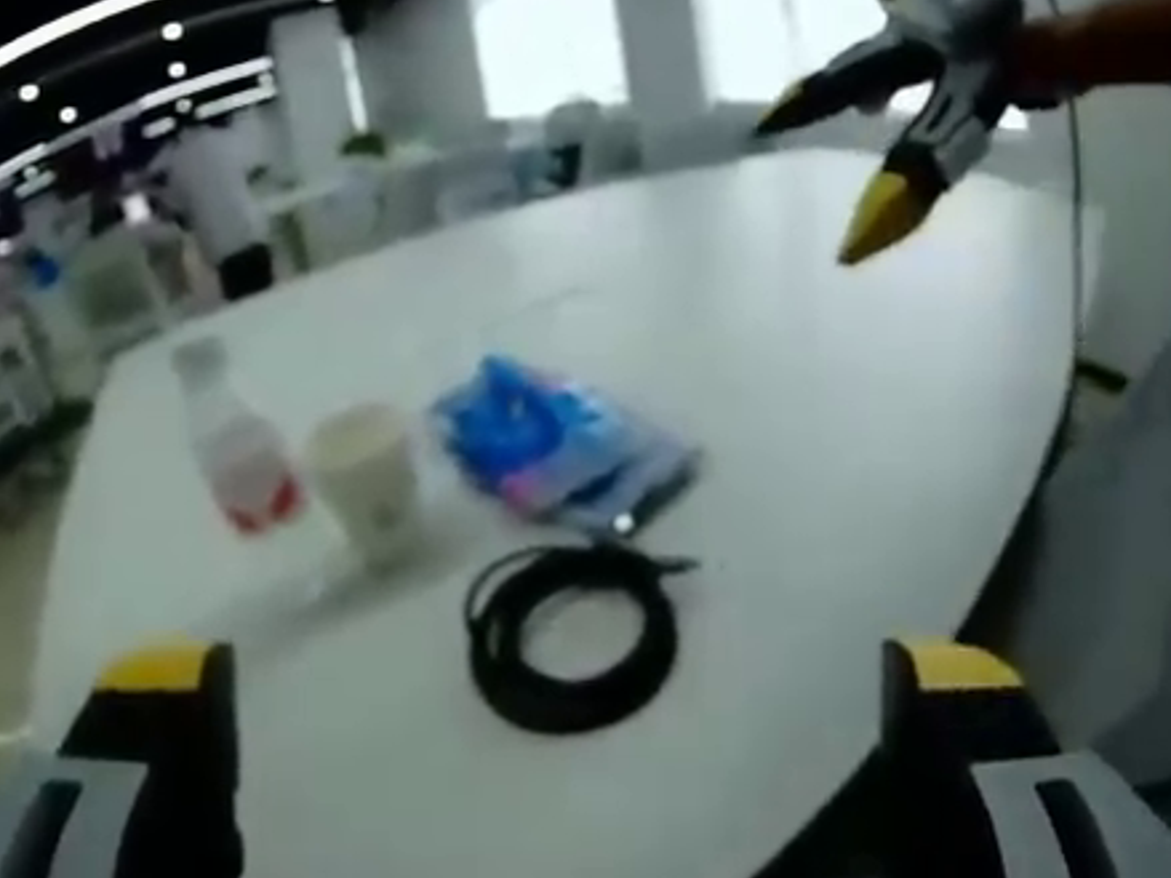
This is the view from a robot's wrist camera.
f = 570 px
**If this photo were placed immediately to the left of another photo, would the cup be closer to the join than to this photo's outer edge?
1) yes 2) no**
2)

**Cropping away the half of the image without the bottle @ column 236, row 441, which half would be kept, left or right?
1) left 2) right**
1)

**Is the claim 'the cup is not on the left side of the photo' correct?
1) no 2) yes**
1)

